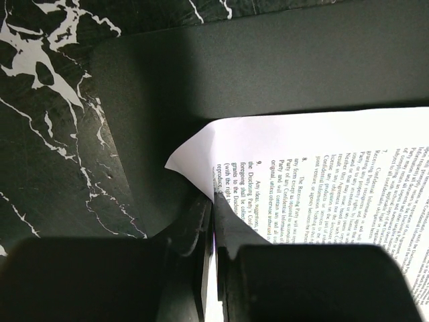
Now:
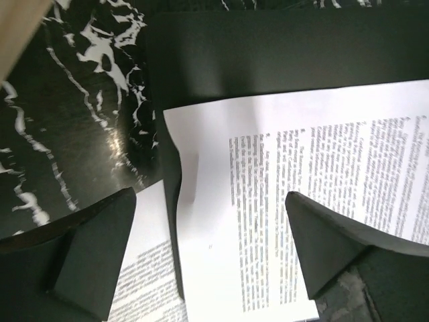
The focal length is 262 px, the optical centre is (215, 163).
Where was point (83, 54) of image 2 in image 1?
[9, 66]
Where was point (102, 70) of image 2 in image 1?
[41, 84]
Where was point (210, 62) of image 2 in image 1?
[186, 51]
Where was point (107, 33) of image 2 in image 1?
[34, 32]
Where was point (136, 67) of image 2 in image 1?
[86, 74]
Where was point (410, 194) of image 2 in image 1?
out of view
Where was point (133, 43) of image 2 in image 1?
[74, 41]
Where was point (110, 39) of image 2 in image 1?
[40, 40]
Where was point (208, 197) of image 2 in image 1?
hidden
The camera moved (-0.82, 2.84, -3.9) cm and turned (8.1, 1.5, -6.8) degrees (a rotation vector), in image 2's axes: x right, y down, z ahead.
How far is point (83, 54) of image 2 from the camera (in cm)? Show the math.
Match in image 1: (9, 66)
Lens distortion: small
Corrected for the turn = (9, 66) rotated by (-8.1, -1.5, 6.8) degrees = (18, 82)
Disparity in x = 18 - 83 = -65 px
Pixels from centre = 18 - 215 = -197 px
Depth = (focal length · move right - pixels from centre · move ahead) / disparity = (262 · (-0.82) - (-197) · (-3.9)) / (-65) = (-214.84 - 768.3) / (-65) = -983.14 / (-65) = 15.1 cm
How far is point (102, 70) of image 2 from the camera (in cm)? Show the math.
Match in image 1: (41, 84)
Lens distortion: small
Corrected for the turn = (41, 84) rotated by (-8.1, -1.5, 6.8) degrees = (46, 102)
Disparity in x = 46 - 102 = -56 px
Pixels from centre = 46 - 215 = -169 px
Depth = (focal length · move right - pixels from centre · move ahead) / disparity = (262 · (-0.82) - (-169) · (-3.9)) / (-56) = (-214.84 - 659.1) / (-56) = -873.94 / (-56) = 15.6 cm
